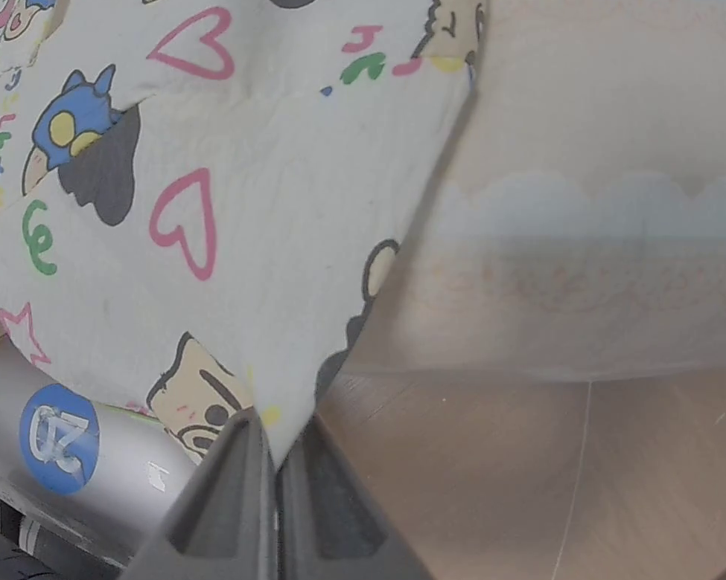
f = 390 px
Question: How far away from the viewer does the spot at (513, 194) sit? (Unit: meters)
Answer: The z-distance from the camera to the spot at (513, 194) is 0.088 m.

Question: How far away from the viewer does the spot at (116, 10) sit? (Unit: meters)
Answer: The z-distance from the camera to the spot at (116, 10) is 0.084 m.

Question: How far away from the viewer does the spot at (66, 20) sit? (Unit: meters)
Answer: The z-distance from the camera to the spot at (66, 20) is 0.089 m.

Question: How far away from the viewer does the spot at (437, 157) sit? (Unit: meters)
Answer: The z-distance from the camera to the spot at (437, 157) is 0.085 m.

